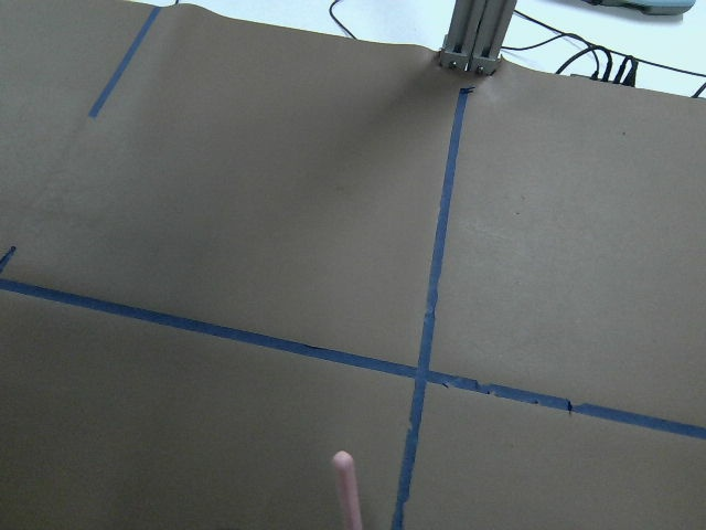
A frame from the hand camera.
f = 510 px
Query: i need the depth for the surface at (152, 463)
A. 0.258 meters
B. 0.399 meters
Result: B. 0.399 meters
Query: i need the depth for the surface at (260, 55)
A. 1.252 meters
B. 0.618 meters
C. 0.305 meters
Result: B. 0.618 meters
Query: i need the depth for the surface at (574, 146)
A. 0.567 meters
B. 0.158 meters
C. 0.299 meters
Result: A. 0.567 meters
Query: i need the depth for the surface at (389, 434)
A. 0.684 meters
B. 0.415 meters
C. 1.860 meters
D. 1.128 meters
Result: B. 0.415 meters
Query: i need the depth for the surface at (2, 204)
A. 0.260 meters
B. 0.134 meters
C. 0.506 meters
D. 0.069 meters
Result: C. 0.506 meters
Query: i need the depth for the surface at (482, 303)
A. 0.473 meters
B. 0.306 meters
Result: A. 0.473 meters
